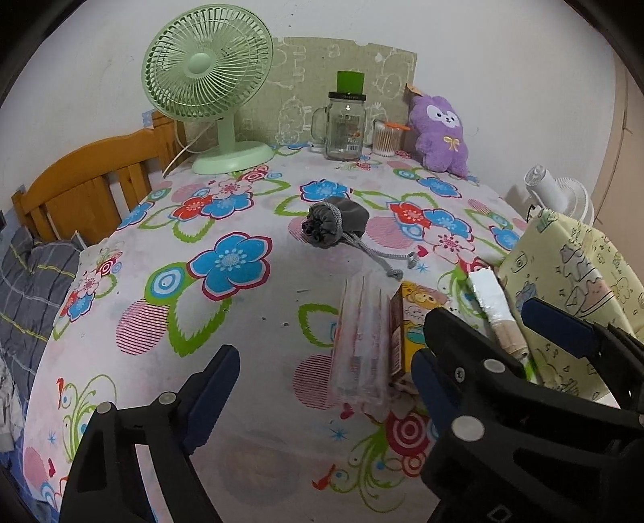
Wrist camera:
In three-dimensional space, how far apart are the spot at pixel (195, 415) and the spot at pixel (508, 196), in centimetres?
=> 99.0 centimetres.
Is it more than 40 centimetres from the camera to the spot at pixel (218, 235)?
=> No.
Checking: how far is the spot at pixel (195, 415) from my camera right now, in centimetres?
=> 6.5 centimetres.
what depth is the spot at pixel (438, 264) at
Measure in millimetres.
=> 235 millimetres.
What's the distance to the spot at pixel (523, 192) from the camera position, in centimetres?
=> 65.1 centimetres.
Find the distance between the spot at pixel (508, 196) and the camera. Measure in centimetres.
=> 66.9 centimetres.
